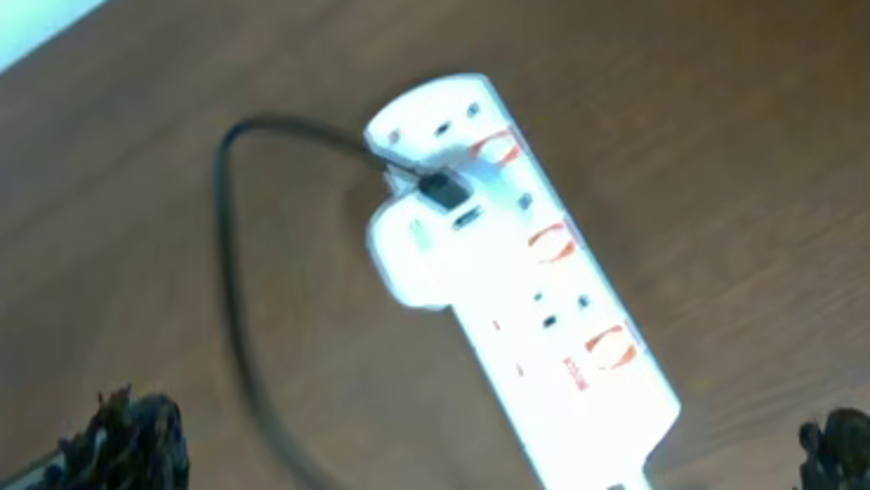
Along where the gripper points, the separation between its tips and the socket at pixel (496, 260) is 0.222 meters.
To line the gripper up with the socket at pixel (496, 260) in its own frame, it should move 0.006 meters to the left and 0.112 meters down.
